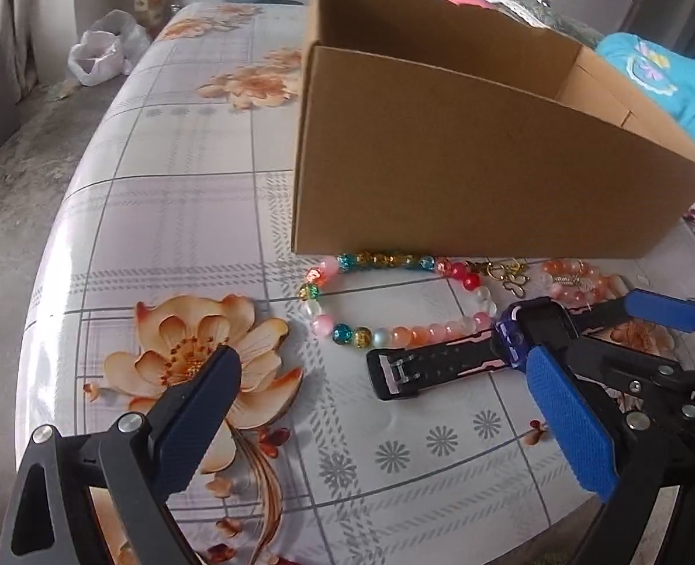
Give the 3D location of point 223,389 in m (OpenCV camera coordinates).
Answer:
(-0.037, 0.032, 0.099)

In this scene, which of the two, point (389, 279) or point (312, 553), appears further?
point (389, 279)

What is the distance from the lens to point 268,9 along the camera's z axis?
18.70 inches

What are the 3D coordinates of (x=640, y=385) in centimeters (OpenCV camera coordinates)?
(10.9, 4.3, 9.9)

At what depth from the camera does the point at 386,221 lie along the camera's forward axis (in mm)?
174

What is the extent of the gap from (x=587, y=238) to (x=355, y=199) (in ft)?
0.54

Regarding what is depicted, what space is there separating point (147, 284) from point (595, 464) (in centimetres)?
19.4

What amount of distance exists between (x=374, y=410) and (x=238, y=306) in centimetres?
8.1

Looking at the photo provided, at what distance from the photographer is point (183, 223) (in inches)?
7.54

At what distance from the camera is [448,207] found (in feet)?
0.55

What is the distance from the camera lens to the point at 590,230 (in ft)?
0.64

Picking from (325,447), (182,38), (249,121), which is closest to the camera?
(325,447)

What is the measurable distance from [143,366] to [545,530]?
202 mm

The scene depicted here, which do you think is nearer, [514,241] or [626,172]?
[626,172]

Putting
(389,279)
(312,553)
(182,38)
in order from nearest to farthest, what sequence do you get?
(312,553), (389,279), (182,38)

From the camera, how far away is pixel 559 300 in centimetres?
20.3

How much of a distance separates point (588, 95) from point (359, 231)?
1.050 feet

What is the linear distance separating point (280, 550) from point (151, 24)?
6.850 feet

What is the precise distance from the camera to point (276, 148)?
0.801 feet

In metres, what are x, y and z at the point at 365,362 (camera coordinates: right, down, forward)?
(0.008, 0.037, 0.166)

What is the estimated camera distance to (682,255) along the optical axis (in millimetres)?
244

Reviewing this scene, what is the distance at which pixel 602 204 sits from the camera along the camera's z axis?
17.3cm

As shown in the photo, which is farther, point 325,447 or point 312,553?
point 325,447
